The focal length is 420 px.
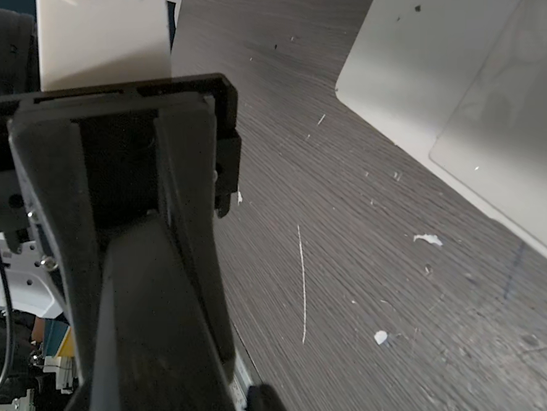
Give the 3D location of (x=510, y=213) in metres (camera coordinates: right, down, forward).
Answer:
(0.096, 0.002, 0.200)

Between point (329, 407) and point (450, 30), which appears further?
point (329, 407)

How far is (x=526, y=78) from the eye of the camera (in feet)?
0.640

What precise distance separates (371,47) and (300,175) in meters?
0.102

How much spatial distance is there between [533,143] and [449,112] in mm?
39

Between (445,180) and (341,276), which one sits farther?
(341,276)

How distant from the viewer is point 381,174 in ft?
0.864

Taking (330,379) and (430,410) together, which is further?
(330,379)

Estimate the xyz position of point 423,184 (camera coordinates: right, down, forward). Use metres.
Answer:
(0.075, -0.011, 0.239)

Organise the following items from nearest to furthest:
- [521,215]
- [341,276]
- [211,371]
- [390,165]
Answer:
[211,371] < [521,215] < [390,165] < [341,276]

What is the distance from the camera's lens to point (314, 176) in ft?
1.033

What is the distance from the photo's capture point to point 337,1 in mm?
302

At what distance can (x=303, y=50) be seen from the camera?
1.090ft

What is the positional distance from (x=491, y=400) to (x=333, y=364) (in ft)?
0.327

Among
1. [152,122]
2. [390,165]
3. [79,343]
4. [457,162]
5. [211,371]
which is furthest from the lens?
[390,165]

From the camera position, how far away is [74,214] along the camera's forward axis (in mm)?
111

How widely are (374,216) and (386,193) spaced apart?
0.015 m

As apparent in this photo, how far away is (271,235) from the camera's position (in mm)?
358

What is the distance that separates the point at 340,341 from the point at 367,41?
6.93 inches

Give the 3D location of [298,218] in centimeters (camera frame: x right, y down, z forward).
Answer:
(1.5, 0.8, 32.9)

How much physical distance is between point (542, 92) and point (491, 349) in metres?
0.103

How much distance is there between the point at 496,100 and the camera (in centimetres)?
20.5

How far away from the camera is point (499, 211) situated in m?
0.203
